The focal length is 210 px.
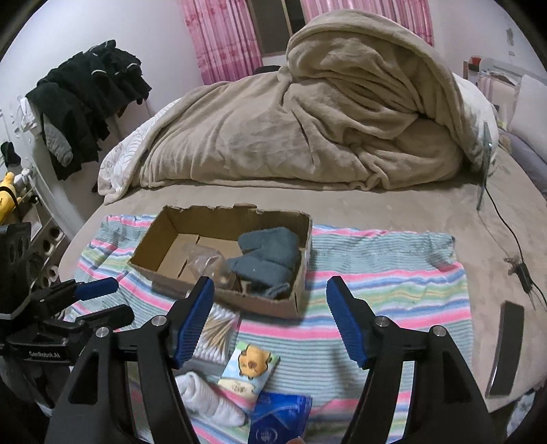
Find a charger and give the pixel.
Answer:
(520, 269)

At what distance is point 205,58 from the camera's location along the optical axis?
2136 millimetres

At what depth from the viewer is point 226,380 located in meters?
0.18

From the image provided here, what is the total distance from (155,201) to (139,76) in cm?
158.2

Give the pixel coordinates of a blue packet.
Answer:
(280, 417)

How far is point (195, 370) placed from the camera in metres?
0.21

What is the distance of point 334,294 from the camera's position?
102 millimetres

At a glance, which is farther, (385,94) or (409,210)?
(409,210)

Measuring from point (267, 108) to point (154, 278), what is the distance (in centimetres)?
41.3

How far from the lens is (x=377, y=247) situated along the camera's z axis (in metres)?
0.29

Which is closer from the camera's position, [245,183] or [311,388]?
[311,388]

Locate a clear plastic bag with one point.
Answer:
(209, 263)

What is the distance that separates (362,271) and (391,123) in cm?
29.6

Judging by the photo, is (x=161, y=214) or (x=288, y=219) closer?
(x=288, y=219)

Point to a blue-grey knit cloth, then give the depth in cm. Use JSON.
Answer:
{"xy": [269, 252], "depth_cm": 26.1}

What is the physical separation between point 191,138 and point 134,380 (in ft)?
1.81

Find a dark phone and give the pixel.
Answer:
(505, 348)

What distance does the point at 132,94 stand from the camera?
122.1 centimetres

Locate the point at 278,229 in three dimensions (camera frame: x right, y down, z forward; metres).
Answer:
(0.010, 0.008, 0.274)

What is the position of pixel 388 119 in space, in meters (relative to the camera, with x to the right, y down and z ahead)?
(0.232, -0.205, 0.330)

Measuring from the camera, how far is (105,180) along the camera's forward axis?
2.260ft

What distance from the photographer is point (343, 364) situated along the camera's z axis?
0.18 meters

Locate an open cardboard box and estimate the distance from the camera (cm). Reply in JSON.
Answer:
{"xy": [273, 304], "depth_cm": 19.7}
